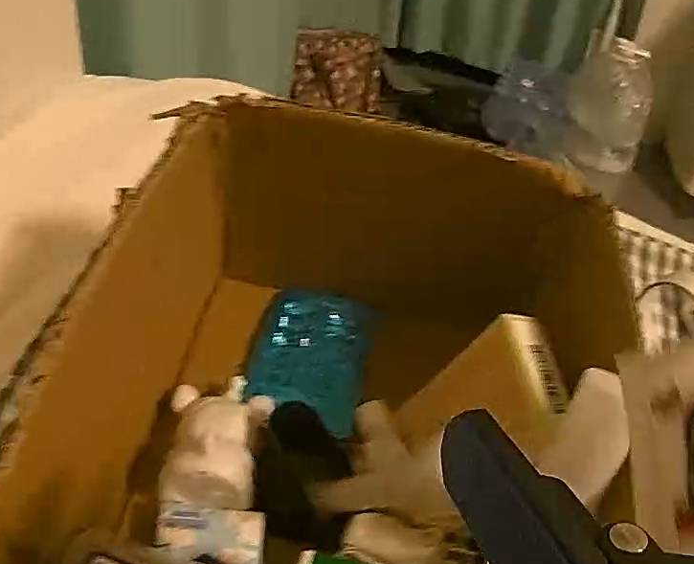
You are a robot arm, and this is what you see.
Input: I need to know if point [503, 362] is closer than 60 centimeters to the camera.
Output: Yep.
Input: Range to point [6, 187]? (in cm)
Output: 40.6 centimeters.
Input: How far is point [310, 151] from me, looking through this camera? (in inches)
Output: 12.0 inches.
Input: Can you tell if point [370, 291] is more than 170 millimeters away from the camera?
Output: Yep.
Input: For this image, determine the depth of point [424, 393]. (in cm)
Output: 30.7 centimeters.
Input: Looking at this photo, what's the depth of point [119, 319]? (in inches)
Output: 9.0 inches.
